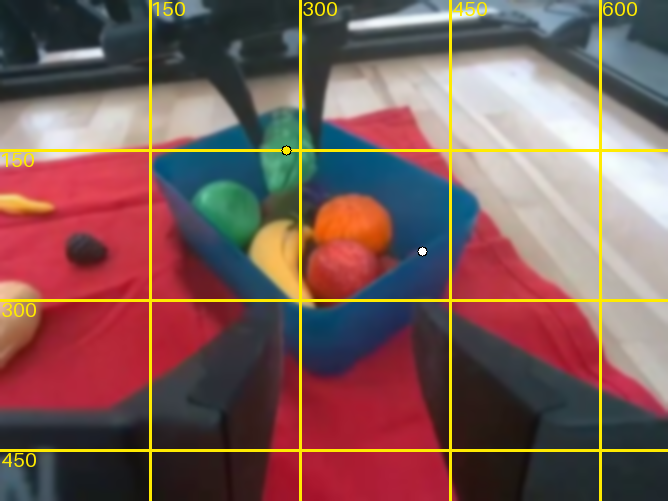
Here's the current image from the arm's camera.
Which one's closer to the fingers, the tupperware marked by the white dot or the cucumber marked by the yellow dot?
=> tupperware
